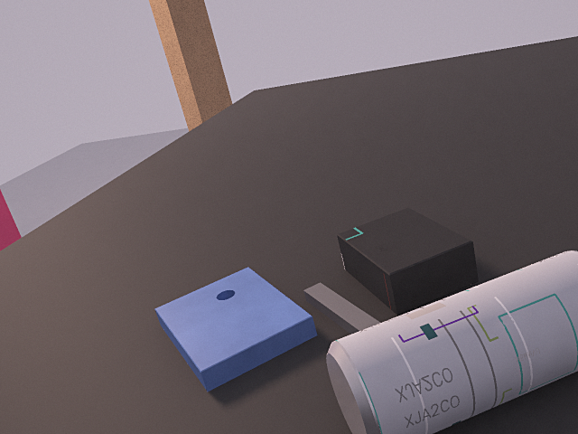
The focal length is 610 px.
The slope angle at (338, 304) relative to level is 0°.
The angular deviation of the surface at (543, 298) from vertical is 59°.
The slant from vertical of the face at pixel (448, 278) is 0°.
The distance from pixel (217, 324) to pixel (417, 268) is 5 inches.
